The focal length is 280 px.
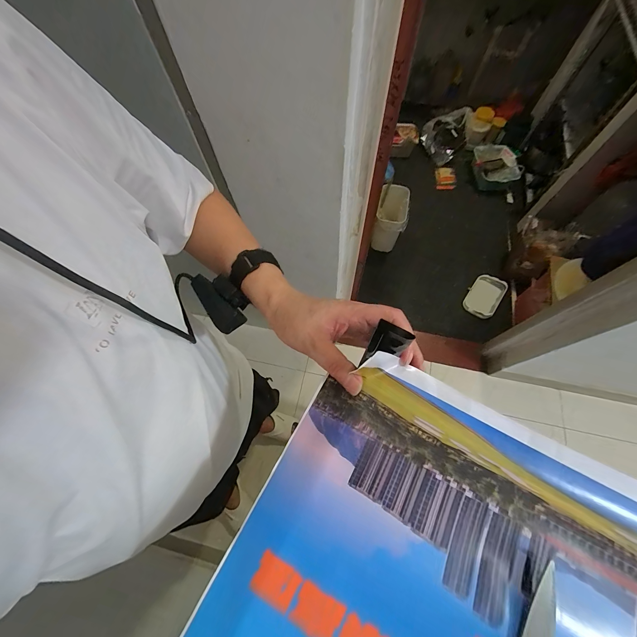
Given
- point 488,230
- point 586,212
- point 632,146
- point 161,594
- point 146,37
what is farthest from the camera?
point 488,230

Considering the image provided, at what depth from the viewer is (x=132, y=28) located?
0.364 metres

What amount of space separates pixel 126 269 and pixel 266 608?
0.857ft

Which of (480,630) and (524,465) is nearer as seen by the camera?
(480,630)

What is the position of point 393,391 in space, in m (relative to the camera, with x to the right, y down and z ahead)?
(0.064, 0.063, 0.240)

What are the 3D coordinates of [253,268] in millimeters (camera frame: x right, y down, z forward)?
(-71, -54, 299)

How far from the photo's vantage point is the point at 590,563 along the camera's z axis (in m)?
0.192

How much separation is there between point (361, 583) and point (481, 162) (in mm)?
2056

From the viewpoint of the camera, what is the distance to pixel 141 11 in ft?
1.143

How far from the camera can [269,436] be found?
3.927 ft

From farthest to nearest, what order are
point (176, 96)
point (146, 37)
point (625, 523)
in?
point (176, 96), point (146, 37), point (625, 523)

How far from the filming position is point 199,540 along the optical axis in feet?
3.501

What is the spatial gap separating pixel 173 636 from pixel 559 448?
97.6cm

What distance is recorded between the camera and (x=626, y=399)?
111.3cm

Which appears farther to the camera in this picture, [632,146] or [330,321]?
[632,146]

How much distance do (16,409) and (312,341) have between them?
0.189 metres

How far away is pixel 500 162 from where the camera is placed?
5.204 feet

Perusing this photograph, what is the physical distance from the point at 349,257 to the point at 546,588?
0.735 m

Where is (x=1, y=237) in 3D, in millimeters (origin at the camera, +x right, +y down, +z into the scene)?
(-143, -37, 125)

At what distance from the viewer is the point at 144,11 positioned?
0.348m

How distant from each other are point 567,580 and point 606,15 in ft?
6.021

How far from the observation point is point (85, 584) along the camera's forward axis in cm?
72.6

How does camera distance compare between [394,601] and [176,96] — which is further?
[176,96]
